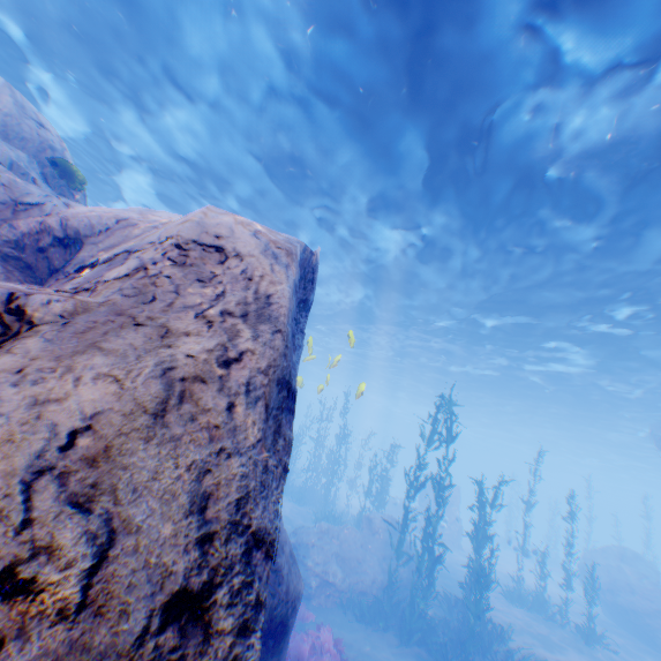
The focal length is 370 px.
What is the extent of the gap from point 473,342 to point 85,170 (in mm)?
23517

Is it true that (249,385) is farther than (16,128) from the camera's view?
No

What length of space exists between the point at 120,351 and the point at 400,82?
9.91 meters

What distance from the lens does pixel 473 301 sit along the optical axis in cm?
1853

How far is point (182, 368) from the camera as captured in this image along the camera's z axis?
2.00 meters

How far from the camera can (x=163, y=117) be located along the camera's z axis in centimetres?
1283

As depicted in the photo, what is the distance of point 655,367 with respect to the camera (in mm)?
19164

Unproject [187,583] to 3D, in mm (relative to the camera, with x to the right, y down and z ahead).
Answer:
(-596, 1049, 1555)

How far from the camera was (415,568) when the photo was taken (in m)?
13.0

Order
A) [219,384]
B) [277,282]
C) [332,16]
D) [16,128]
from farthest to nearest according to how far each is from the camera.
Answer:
[332,16], [16,128], [277,282], [219,384]

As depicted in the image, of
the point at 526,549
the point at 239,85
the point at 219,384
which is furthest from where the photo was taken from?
the point at 526,549

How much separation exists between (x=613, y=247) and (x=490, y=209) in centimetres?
419

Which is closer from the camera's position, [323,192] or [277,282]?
[277,282]

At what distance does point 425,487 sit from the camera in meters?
32.4

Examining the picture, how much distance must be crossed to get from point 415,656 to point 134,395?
14.7 m

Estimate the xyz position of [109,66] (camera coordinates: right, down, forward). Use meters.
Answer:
(-6.98, -8.33, 11.41)

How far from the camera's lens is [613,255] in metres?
12.5

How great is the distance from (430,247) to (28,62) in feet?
51.9

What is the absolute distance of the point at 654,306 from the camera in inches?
568

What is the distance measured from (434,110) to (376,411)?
6480cm

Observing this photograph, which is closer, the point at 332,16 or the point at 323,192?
the point at 332,16

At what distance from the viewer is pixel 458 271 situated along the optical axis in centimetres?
1637

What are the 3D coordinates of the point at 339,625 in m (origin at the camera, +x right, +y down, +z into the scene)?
(0.31, 10.11, 12.89)
